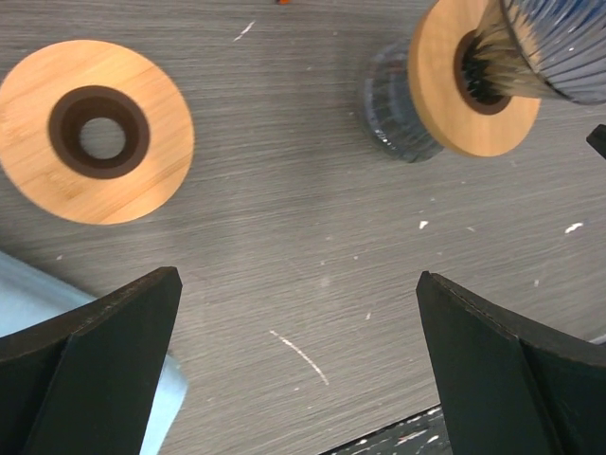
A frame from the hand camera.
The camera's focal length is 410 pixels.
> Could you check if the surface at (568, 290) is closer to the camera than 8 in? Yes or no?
No
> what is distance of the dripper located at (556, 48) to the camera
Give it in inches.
10.4 in
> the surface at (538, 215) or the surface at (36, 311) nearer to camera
The surface at (36, 311)
